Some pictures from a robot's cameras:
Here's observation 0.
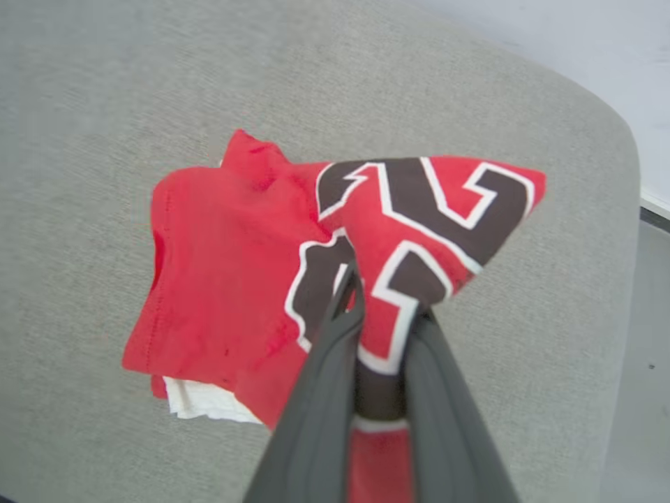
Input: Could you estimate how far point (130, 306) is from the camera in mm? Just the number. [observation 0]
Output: 244
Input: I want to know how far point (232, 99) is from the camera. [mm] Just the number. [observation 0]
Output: 279
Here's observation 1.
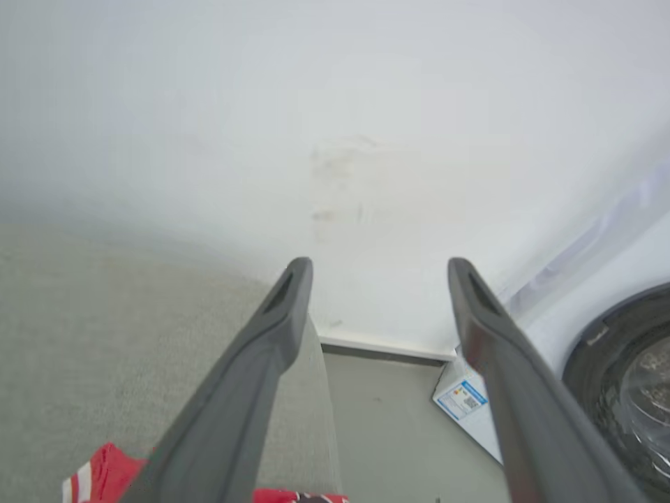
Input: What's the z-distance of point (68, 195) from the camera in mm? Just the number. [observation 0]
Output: 254
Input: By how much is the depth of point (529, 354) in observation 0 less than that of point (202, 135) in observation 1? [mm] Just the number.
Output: 195
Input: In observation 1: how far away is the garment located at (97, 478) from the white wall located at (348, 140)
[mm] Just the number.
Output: 421
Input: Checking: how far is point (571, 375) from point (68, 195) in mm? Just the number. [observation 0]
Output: 408
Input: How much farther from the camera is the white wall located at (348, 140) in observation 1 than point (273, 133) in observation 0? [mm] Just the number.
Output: 197
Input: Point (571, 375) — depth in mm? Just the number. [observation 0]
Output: 261
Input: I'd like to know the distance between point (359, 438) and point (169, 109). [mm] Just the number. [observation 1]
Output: 655
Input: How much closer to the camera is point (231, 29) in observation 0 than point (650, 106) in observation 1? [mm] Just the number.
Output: 166
